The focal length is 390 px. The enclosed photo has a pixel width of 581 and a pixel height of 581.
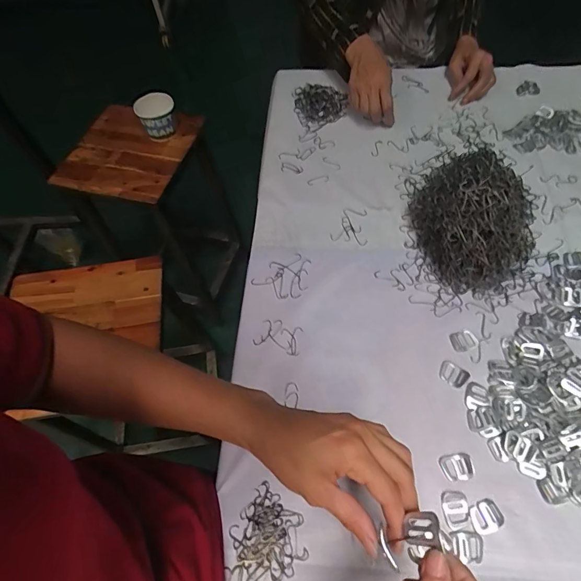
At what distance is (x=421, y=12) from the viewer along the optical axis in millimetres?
914

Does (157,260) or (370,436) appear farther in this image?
(157,260)

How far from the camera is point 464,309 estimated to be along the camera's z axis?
53.1 cm

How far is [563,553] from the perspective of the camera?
0.394 m

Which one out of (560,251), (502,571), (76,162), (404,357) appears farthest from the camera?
(76,162)

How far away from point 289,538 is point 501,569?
0.213 m

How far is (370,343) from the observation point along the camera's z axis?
0.510 metres

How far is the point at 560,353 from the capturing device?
1.589ft

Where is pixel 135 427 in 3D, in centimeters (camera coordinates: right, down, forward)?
(-28.3, 25.0, 71.5)

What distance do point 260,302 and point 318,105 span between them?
45.9cm

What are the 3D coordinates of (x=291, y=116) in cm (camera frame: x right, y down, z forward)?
(0.3, -34.0, 76.6)

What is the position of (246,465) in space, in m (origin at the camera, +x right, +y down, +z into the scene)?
(-0.050, 0.199, 0.447)

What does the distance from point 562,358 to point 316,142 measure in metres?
0.513

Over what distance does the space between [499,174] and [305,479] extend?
448mm

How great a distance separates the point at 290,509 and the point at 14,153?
4.008 feet

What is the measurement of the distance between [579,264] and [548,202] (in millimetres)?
120

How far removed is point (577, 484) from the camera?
1.355 feet

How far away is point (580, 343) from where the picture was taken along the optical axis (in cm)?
49.5

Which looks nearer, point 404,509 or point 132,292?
point 404,509

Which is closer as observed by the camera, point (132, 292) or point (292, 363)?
point (292, 363)

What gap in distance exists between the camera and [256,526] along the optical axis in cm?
41.7

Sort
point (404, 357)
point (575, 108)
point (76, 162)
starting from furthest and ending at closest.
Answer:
point (76, 162), point (575, 108), point (404, 357)

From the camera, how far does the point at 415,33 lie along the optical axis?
3.110 feet
